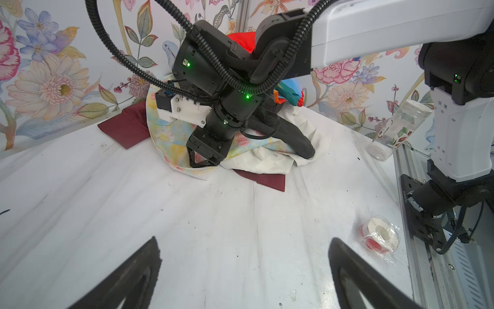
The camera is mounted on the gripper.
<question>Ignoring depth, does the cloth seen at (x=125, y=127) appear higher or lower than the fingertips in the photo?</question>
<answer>Higher.</answer>
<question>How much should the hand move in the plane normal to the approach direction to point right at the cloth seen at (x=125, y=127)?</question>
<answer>Left: 27.7 cm, down: 5.0 cm.</answer>
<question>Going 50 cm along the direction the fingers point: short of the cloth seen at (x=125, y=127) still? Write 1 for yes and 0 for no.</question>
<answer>0</answer>
